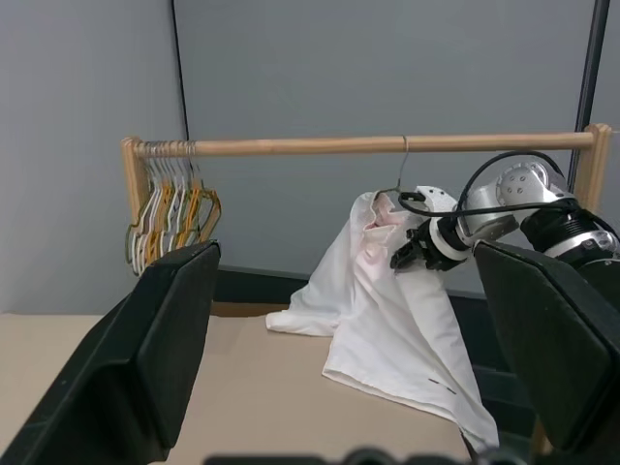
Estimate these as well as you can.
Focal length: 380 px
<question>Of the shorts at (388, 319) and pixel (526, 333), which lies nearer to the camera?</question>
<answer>Pixel (526, 333), I think.</answer>
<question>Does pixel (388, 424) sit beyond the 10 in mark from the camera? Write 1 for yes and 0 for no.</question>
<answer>1</answer>
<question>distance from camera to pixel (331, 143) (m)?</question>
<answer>Maybe 0.651 m.</answer>
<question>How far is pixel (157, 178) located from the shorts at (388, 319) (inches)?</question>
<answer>Straight line: 18.4 in.</answer>
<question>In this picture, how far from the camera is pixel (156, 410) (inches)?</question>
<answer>Depth: 2.6 in.</answer>
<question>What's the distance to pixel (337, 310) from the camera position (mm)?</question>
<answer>Looks like 679 mm.</answer>
